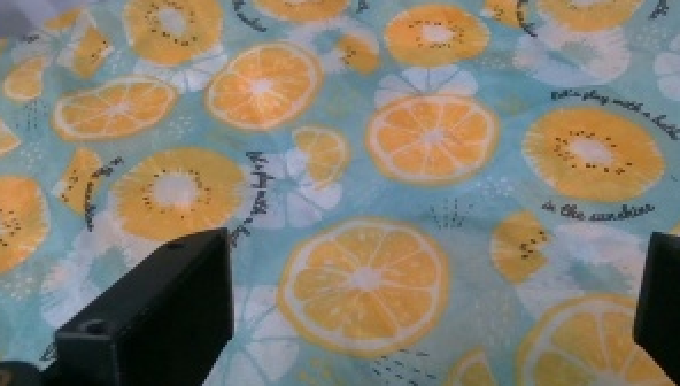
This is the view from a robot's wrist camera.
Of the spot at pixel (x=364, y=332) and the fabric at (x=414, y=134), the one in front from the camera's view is the spot at pixel (x=364, y=332).
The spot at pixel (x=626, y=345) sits 13 centimeters from the camera.
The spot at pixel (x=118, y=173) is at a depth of 20 centimeters.
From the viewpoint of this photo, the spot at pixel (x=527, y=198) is 17 centimeters away.
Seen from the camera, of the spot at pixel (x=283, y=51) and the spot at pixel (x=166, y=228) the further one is the spot at pixel (x=283, y=51).
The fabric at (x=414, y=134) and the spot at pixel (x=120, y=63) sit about 15 centimeters from each other.
